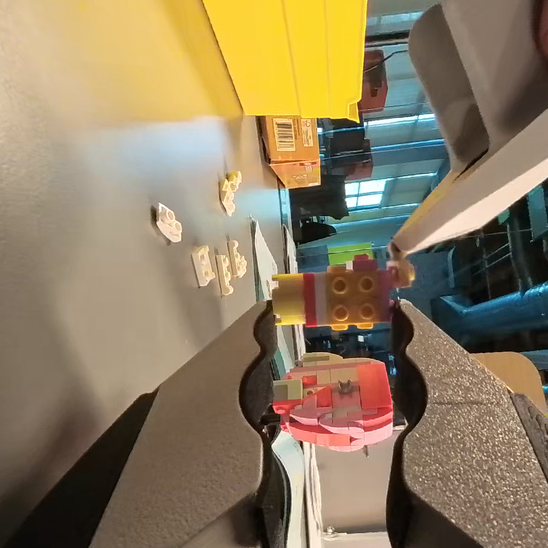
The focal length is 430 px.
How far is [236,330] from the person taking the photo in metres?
0.117

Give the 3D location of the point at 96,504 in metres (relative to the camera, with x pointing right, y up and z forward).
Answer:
(-0.029, -0.039, 0.070)

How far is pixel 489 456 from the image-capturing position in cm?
6.9

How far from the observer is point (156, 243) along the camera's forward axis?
0.566 ft

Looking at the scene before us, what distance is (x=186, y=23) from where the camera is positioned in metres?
0.270

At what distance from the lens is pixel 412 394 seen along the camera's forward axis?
93 mm

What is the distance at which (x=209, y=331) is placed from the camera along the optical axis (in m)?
0.219

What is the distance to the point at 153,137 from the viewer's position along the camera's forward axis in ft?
0.623

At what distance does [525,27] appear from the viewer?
4.53 inches

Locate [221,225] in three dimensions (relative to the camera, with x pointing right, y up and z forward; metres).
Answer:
(-0.029, 0.025, 0.278)

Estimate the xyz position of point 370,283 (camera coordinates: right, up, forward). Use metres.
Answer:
(0.030, -0.004, 0.128)

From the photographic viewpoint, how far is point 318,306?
12.9cm
